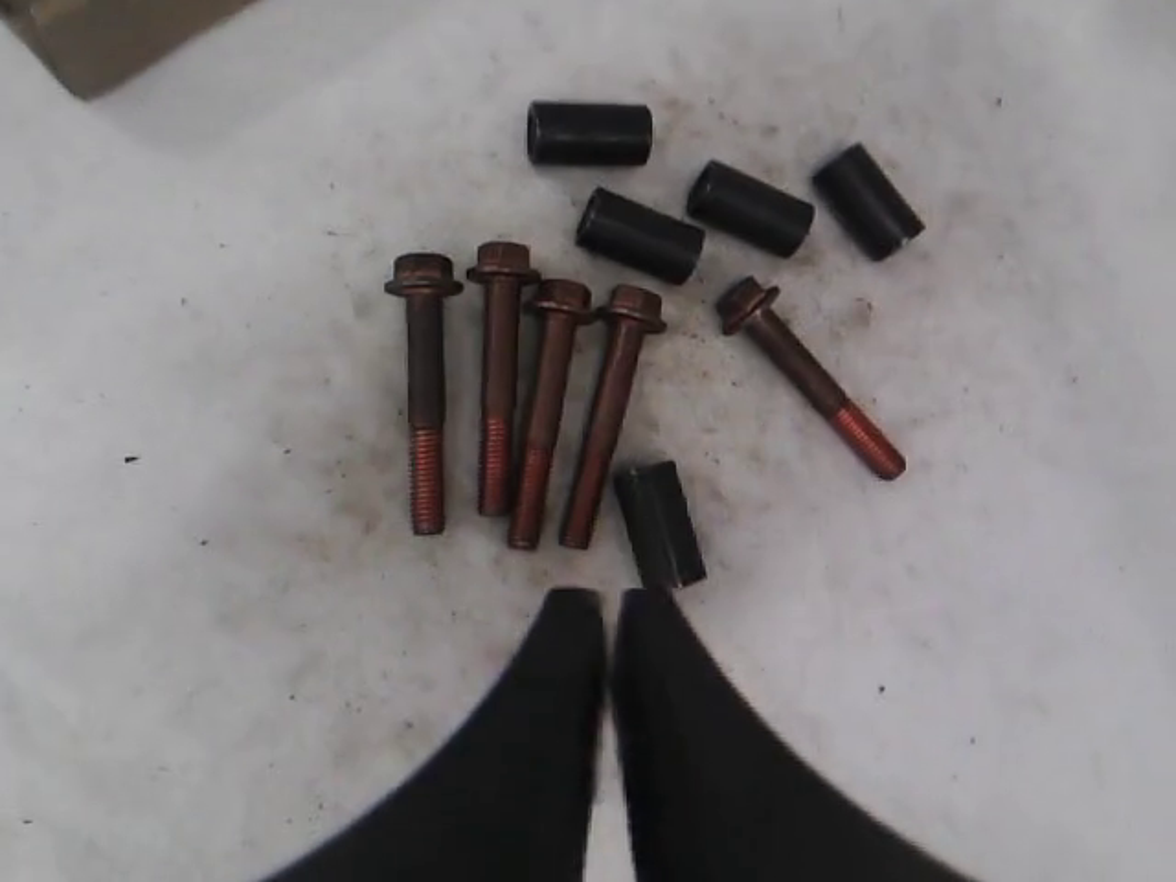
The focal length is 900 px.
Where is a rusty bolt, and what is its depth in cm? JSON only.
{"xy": [504, 271], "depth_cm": 23.9}
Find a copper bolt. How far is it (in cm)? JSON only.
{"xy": [423, 276], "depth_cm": 23.5}
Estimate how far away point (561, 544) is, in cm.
24.3
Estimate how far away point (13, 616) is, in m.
0.215
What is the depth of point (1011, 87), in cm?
30.5
